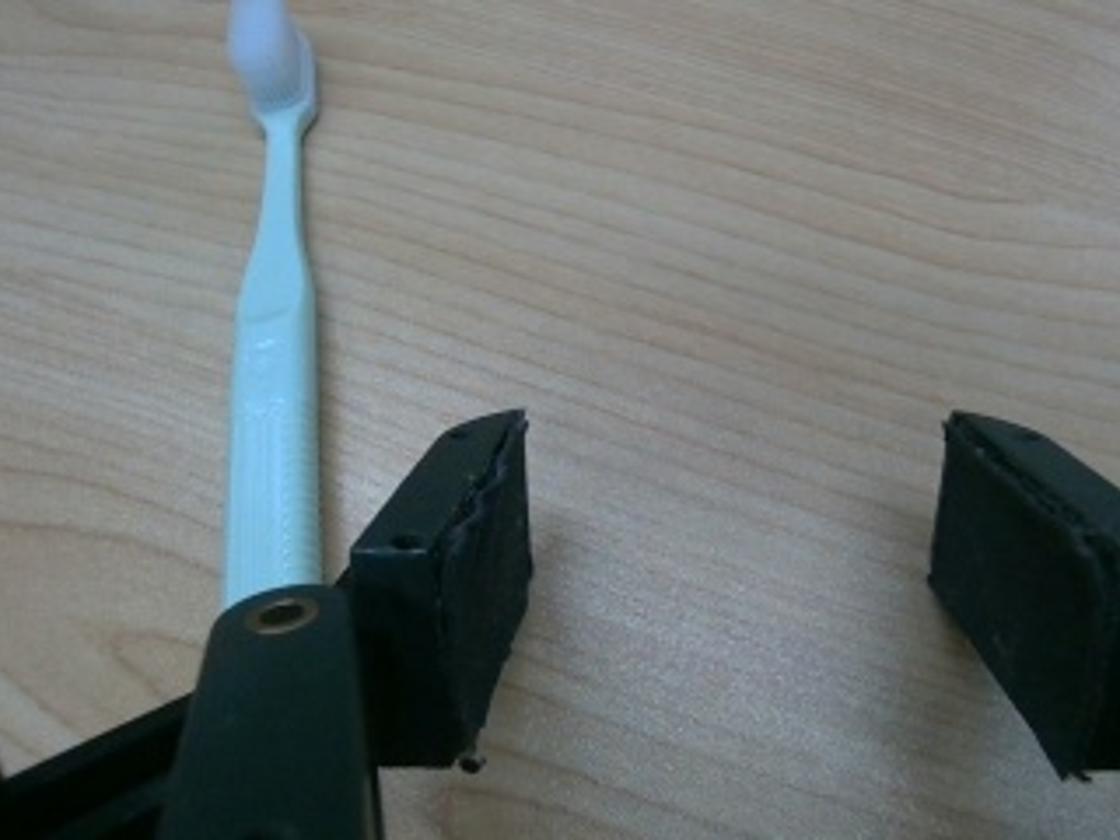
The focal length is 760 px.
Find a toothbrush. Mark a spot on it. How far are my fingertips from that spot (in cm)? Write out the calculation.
Where the fingertips would meet: pixel (727, 464), depth ≈ 11.2 cm
Toothbrush: pixel (274, 561), depth ≈ 10.3 cm
Ahead = object depth - fingertip depth = 10.3 - 11.2 = -0.9 cm
Right of the fingertips ≈ -6.2 cm
Down from the fingertips ≈ 1.3 cm
Distance = √(ahead² + right² + down²) = √((-0.9)² + (-6.2)² + 1.3²) = 6.4 cm
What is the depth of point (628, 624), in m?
0.103
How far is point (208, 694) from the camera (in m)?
0.054
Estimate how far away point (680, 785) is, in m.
0.093
